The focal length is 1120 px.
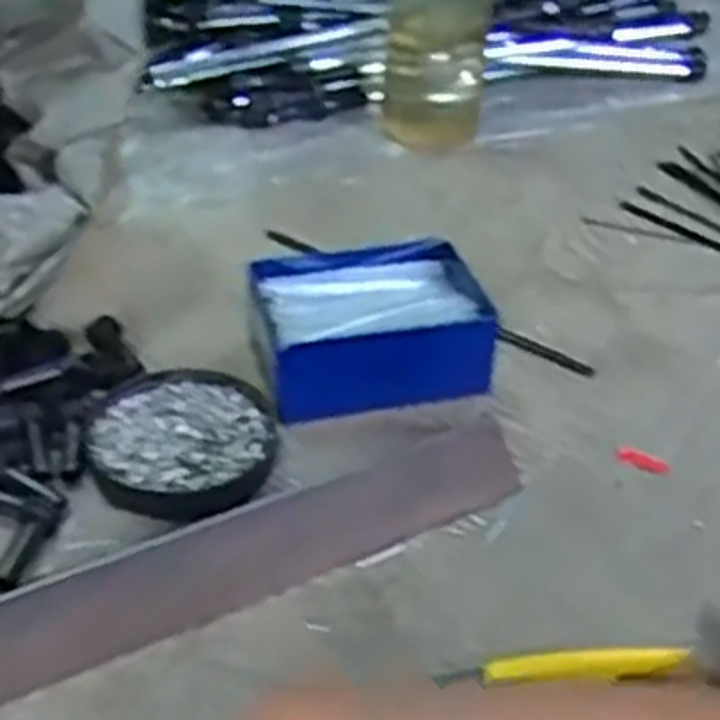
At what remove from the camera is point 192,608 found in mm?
438

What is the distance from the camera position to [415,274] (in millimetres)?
574

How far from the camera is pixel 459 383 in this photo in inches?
21.62

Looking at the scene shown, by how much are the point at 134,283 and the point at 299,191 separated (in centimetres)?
14.0

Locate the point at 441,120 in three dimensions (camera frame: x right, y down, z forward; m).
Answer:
(0.059, -0.172, 0.805)

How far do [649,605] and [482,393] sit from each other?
0.143 m

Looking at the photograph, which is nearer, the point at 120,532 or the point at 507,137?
the point at 120,532

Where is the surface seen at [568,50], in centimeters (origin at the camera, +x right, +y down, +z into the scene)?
(16.3, -24.3, 88.0)

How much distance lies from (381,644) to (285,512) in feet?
0.221

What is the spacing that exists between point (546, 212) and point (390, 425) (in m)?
0.245

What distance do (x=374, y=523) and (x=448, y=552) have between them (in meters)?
0.033

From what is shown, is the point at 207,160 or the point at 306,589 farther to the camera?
the point at 207,160

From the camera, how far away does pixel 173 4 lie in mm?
850

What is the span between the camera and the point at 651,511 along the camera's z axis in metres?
0.494

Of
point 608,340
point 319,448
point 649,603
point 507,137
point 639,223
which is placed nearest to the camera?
point 649,603

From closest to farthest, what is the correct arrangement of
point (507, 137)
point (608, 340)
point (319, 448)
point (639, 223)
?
point (319, 448)
point (608, 340)
point (639, 223)
point (507, 137)

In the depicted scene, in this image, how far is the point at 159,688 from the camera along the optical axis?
0.403m

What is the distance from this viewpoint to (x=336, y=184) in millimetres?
741

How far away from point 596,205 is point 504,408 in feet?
0.755

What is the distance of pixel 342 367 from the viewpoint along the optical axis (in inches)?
20.92

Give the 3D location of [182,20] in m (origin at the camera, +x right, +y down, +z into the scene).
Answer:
(-0.134, -0.256, 0.841)

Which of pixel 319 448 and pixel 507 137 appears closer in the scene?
pixel 319 448

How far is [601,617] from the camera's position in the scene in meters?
0.441
